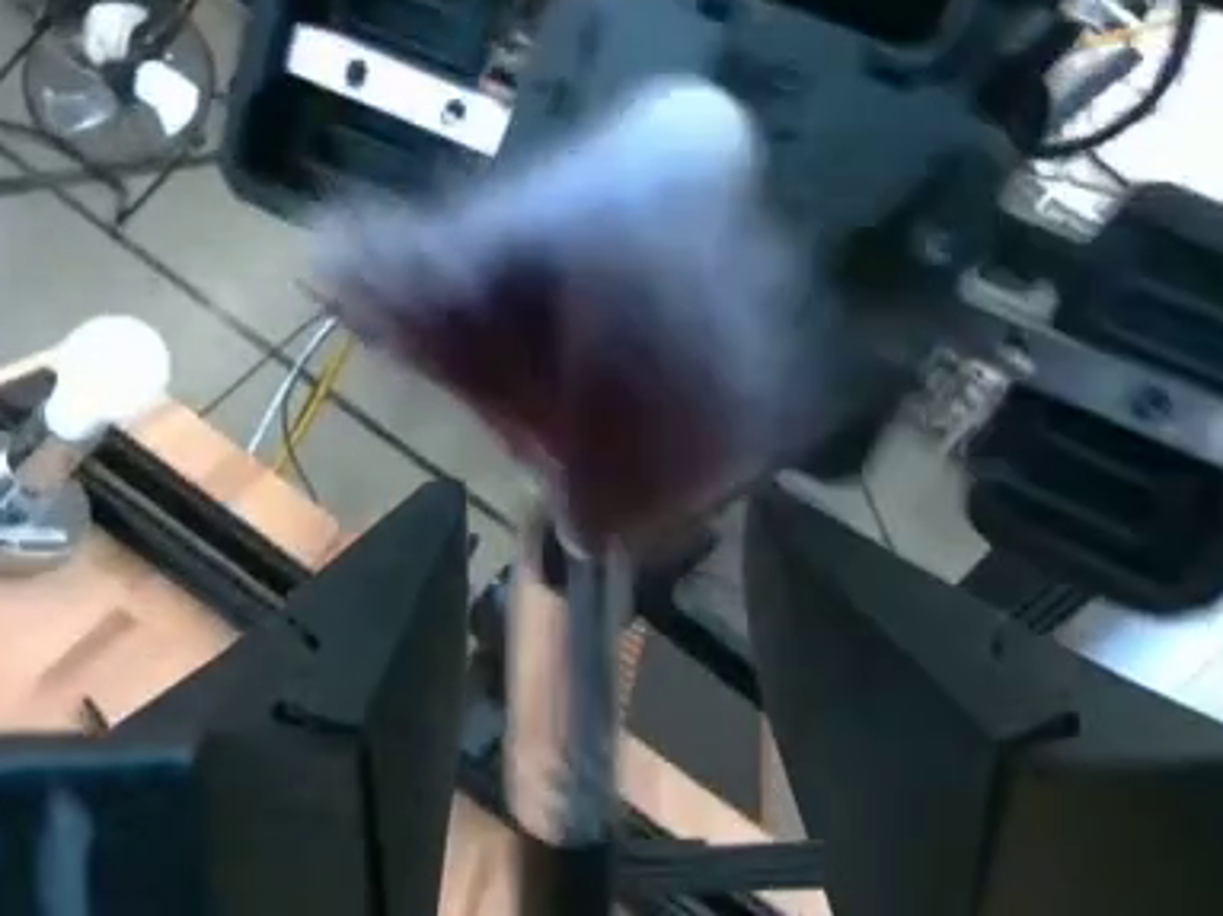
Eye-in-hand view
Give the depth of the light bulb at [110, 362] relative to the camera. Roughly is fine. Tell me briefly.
Estimated at 0.56 metres.
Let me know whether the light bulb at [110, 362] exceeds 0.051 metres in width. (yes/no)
yes
